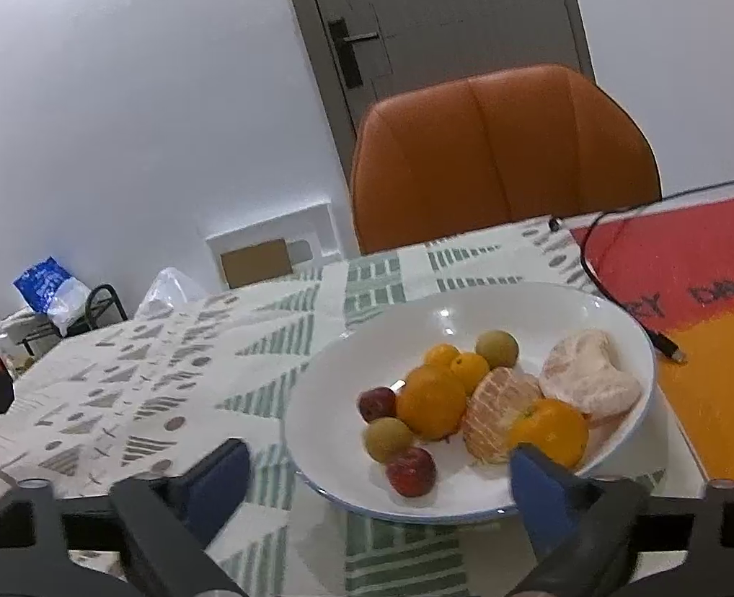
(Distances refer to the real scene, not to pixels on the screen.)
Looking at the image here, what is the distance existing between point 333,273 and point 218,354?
16.3cm

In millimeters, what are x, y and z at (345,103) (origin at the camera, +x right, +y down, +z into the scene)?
(-72, -626, 1653)

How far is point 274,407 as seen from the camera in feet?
1.22

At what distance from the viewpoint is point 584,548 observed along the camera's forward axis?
6.6 cm

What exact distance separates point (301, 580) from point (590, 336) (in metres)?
0.20

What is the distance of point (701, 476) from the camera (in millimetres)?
194

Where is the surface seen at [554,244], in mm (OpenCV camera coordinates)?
(170, -50, 469)

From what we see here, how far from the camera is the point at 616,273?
41.8cm

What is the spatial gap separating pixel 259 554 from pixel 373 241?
1.794 ft

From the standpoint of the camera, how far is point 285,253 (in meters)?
1.82

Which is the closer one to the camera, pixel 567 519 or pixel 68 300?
pixel 567 519

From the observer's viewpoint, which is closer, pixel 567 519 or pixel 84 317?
pixel 567 519

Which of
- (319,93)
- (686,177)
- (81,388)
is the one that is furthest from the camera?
(319,93)

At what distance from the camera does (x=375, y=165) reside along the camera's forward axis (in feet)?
2.50

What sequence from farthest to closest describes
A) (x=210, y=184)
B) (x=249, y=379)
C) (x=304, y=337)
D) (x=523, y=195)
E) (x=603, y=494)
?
1. (x=210, y=184)
2. (x=523, y=195)
3. (x=304, y=337)
4. (x=249, y=379)
5. (x=603, y=494)

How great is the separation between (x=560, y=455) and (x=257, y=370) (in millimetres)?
267

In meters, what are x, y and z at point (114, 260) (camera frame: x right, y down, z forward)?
(-0.973, -0.151, 1.913)

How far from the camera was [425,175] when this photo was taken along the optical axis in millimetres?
784

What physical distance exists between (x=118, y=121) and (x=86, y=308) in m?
0.70

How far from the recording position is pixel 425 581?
211 mm

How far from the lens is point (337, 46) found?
157.6 centimetres

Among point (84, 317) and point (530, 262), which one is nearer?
point (530, 262)

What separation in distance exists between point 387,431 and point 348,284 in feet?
0.91
